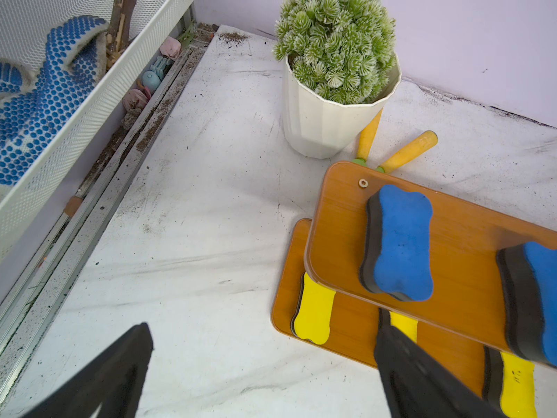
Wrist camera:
Query: what's the real distance point x=168, y=180 to point x=189, y=180
Measure in centimetres. Digits only.
Result: 3.0
Query: what's the real distance point x=47, y=92 to point x=352, y=187
Measure in centimetres. Digits only.
Result: 23.4
Query: what's the real distance point x=502, y=323 to point x=297, y=262
Measure in centimetres. Digits only.
Result: 18.5
Query: I need to know if point x=47, y=92 is closer than 10 centimeters to the camera.
Result: no
Query: Give me the depth of point x=143, y=297. Measure in centimetres. Digits only.
Result: 27.0
Query: Report the depth value at point x=502, y=323. Measure in centimetres. Digits only.
Result: 16.8
